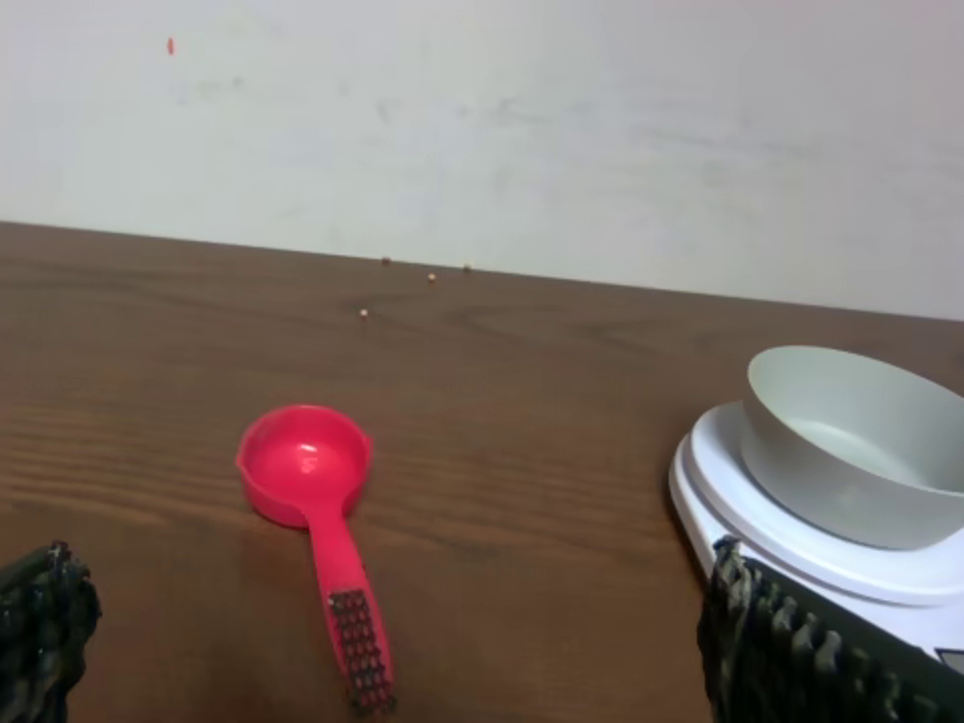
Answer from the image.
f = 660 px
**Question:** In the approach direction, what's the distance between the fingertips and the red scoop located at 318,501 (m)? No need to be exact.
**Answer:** 0.17 m

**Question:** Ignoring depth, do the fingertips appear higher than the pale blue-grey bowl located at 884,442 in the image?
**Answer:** No

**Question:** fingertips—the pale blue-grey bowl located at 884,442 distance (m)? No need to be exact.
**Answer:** 0.37 m

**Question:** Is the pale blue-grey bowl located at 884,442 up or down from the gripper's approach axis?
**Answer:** Down

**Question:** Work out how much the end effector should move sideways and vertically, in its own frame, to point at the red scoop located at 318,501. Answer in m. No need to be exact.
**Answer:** Left: 0.04 m / down: 0.12 m

